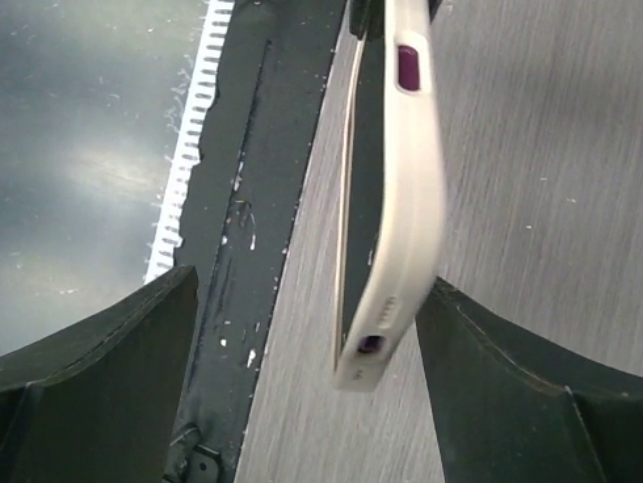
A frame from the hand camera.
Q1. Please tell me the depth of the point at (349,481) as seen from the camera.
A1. 39.6 centimetres, roughly.

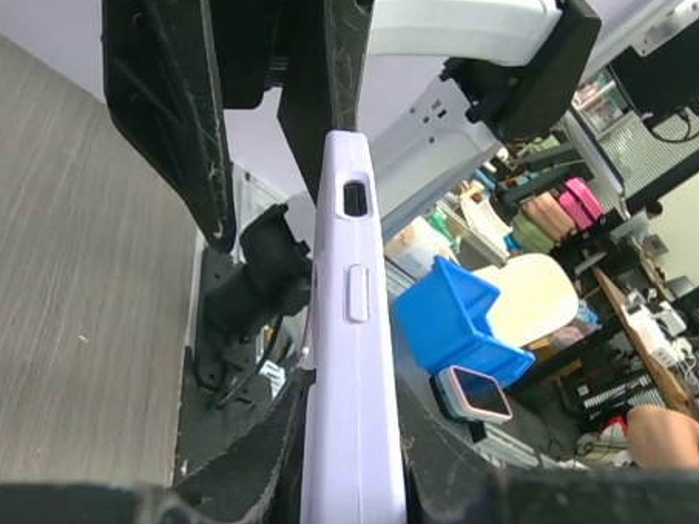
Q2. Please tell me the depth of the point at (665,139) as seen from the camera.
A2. 91.4 centimetres, roughly.

